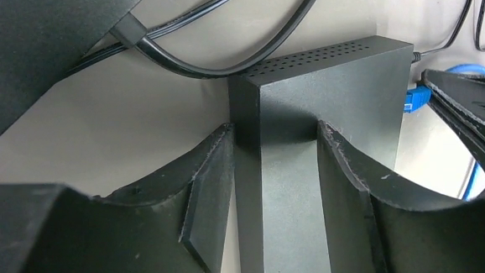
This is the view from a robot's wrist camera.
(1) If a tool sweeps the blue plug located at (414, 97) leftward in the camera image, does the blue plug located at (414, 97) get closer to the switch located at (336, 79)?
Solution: yes
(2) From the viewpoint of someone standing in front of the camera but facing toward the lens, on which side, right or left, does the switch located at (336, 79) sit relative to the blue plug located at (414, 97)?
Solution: right
